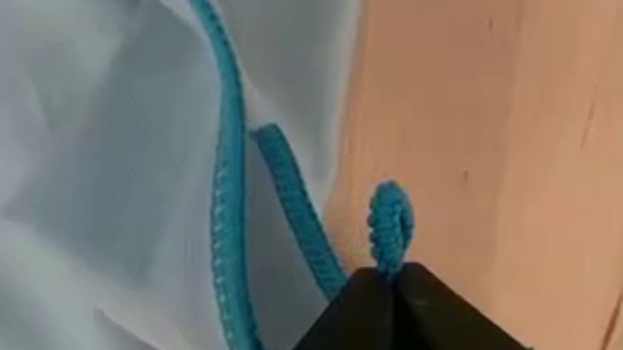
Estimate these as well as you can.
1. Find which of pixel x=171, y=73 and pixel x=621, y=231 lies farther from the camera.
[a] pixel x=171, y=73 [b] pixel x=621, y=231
b
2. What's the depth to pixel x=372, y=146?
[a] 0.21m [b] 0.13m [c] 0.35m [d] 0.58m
a
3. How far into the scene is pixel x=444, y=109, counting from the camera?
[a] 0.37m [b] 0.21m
b
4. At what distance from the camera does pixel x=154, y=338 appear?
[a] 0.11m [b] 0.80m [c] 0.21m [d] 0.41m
c
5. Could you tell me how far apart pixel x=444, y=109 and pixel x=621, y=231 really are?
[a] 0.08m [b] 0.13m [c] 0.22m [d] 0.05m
a
